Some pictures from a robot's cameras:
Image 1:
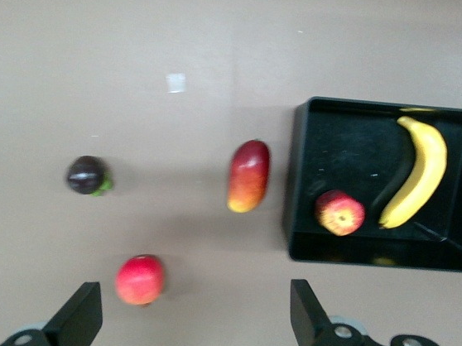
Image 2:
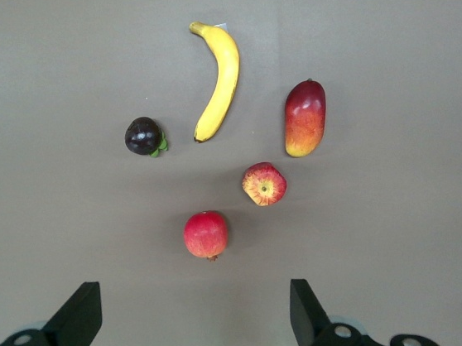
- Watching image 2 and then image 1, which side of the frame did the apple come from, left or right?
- left
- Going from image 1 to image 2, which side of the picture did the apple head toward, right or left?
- left
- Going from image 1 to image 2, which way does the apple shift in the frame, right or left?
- left
